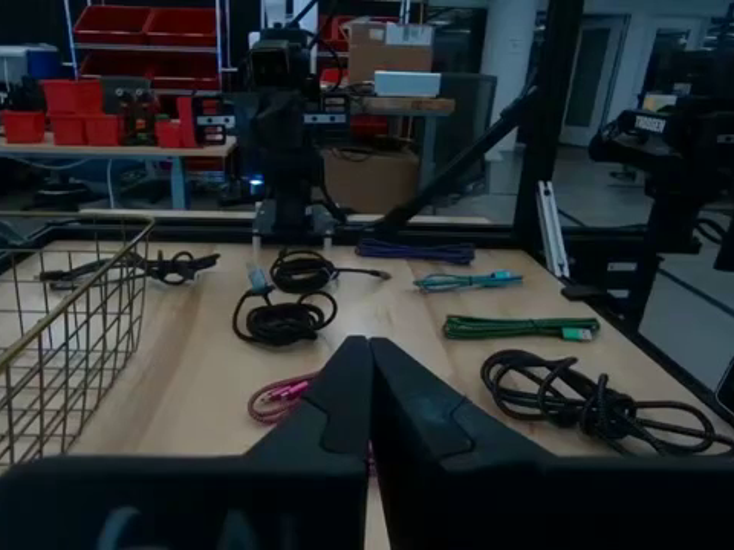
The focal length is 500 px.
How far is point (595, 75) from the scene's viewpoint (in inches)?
192.91

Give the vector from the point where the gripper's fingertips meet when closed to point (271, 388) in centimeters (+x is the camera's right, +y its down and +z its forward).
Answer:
(-7.9, 7.2, 28.5)

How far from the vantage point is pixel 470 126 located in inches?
98.52

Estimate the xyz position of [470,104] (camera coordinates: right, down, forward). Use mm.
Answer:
(498, -832, 2464)

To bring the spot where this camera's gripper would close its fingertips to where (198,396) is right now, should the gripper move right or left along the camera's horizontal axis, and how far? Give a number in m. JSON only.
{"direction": "left", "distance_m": 0.139}

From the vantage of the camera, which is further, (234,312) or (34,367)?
(234,312)

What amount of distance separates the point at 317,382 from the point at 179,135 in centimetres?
224.5

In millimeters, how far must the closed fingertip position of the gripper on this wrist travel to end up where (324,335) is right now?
392

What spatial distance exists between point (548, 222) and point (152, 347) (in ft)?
1.84

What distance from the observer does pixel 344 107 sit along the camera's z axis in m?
0.57

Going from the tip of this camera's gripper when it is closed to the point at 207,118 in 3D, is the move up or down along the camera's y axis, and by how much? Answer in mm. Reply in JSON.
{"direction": "up", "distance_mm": 207}

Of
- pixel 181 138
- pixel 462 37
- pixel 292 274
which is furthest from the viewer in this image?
pixel 462 37

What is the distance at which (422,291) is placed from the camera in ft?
2.02

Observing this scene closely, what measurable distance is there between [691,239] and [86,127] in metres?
2.14

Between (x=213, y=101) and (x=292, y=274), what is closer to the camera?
(x=213, y=101)

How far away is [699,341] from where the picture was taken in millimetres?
2477

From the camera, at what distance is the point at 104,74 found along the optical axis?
4.06 m

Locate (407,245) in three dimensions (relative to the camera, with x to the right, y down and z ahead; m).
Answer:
(0.061, -0.046, 0.784)

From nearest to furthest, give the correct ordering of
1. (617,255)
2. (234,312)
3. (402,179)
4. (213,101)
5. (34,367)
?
(34,367)
(234,312)
(213,101)
(617,255)
(402,179)

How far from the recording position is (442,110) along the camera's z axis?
223.0 centimetres

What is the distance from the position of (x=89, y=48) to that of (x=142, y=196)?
172.9 centimetres

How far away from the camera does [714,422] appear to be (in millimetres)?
409

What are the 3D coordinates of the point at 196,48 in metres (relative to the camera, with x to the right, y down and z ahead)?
(-1.433, -1.904, 4.045)

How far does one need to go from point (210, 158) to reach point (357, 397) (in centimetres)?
216.1

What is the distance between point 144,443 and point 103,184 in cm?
374.8

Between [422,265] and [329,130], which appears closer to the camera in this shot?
[329,130]

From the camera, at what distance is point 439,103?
7.313ft
